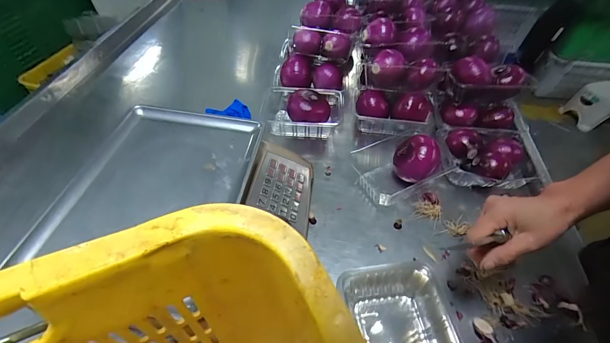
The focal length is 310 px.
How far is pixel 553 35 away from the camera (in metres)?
1.846

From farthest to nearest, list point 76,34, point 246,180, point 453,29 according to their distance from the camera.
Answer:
point 76,34 → point 453,29 → point 246,180

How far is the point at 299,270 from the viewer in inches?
7.11

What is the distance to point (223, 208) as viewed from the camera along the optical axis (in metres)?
0.206

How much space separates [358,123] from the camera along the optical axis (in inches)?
27.24

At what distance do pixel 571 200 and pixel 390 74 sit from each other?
1.362 feet

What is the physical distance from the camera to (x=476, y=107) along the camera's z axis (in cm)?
67.4

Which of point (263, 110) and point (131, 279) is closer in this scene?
point (131, 279)

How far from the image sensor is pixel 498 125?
66.6 centimetres

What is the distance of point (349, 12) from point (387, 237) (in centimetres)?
58.7

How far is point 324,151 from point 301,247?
20.13 inches

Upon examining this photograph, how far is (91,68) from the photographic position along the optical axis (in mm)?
865

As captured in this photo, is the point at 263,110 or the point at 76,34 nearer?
the point at 263,110

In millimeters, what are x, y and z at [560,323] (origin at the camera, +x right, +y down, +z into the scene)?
(363, 216, 446)

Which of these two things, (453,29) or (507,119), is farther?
(453,29)

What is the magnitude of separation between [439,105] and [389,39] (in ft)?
0.665

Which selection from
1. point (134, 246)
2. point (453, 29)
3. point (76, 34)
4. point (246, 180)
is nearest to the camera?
point (134, 246)

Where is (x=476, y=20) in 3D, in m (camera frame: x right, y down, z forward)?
(0.436, -0.383, 0.799)

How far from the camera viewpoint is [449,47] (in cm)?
71.6

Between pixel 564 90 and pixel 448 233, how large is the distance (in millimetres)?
2117

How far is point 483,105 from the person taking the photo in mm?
671

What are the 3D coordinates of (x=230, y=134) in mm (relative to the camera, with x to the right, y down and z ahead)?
(-128, -64, 540)

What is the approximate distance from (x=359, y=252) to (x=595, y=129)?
7.414 ft
